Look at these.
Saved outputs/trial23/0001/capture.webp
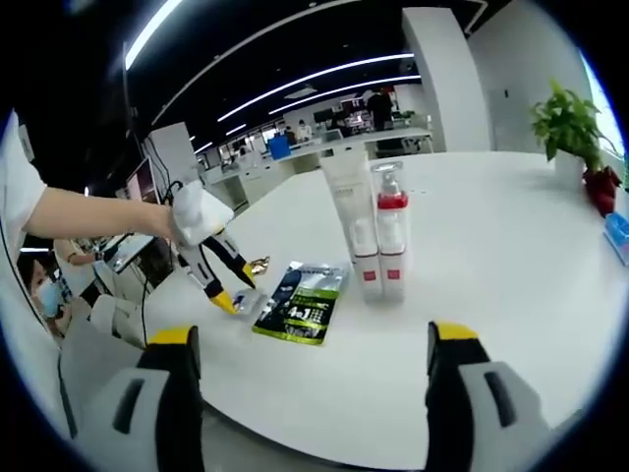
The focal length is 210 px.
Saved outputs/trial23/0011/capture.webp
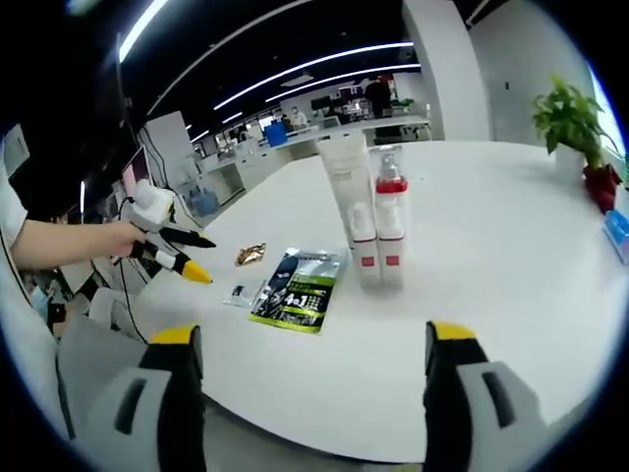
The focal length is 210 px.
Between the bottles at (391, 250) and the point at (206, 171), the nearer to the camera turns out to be the bottles at (391, 250).
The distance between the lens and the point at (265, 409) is 15.2 cm.
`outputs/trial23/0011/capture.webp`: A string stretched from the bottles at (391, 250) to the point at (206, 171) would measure 384.3 cm.
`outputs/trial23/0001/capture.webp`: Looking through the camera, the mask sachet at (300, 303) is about 29.5 cm away.
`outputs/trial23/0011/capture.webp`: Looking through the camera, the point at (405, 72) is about 357.0 cm away.
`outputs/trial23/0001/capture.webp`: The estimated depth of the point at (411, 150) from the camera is 286.3 cm.
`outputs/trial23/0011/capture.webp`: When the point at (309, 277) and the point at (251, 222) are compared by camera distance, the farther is the point at (251, 222).
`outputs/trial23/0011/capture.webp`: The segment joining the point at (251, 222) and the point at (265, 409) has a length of 49.5 cm.
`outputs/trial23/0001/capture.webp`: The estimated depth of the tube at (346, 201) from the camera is 25.1 cm.
